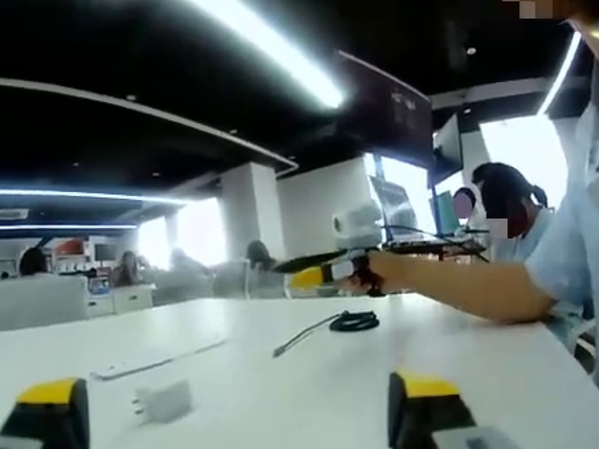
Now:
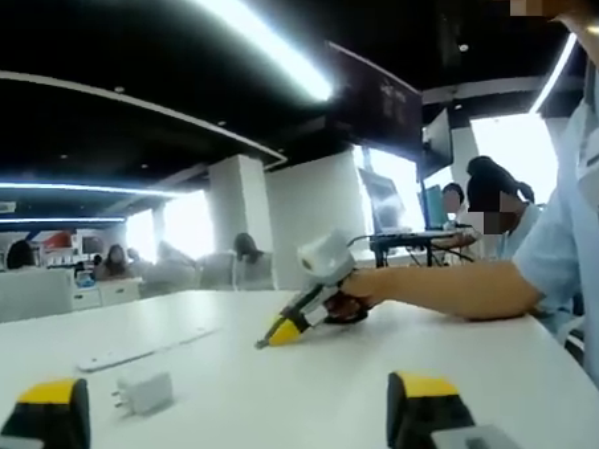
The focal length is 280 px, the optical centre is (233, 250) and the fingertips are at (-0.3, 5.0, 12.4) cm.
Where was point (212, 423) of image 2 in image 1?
[229, 429]
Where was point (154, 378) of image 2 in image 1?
[173, 386]
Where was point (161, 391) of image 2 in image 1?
[179, 398]
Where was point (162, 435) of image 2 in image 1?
[176, 442]
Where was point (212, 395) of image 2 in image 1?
[229, 402]
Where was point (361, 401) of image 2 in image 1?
[373, 408]
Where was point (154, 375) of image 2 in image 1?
[173, 383]
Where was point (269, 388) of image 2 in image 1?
[284, 396]
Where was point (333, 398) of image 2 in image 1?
[346, 405]
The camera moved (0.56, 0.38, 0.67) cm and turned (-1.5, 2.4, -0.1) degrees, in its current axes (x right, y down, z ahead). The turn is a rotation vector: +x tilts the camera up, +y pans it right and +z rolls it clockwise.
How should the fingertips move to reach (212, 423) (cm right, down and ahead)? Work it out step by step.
Match in image 1: (229, 429)
Lens distortion: too large to triangulate
Depth by eye ~ 21.0 cm
Right of the camera ~ -1.8 cm
Down from the camera ~ 15.1 cm
From the fingertips = (right, down, depth) - fingertips = (-1.8, 15.1, 21.0) - (-0.3, 5.0, 12.4) = (-1.5, 10.1, 8.6) cm
Would the fingertips close on that exact spot? no
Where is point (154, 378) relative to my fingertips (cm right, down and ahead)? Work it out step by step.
Match in image 1: (173, 386)
Lens distortion: too large to triangulate
Depth by eye ~ 24.5 cm
Right of the camera ~ -7.8 cm
Down from the camera ~ 12.6 cm
From the fingertips = (right, down, depth) - fingertips = (-7.8, 12.6, 24.5) - (-0.3, 5.0, 12.4) = (-7.5, 7.6, 12.1) cm
Would the fingertips close on that exact spot? no
